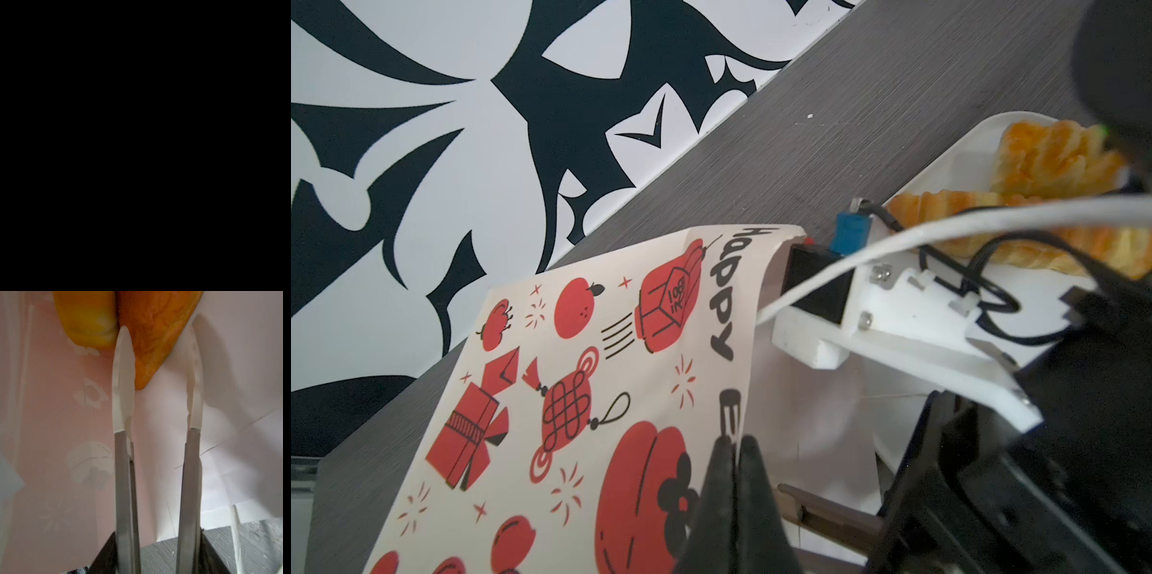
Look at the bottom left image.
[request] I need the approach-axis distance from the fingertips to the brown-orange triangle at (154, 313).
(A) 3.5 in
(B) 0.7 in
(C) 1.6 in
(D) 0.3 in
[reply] A
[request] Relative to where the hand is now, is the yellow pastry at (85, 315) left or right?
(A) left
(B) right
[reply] A
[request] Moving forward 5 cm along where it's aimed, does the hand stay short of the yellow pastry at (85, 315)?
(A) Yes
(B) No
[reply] A
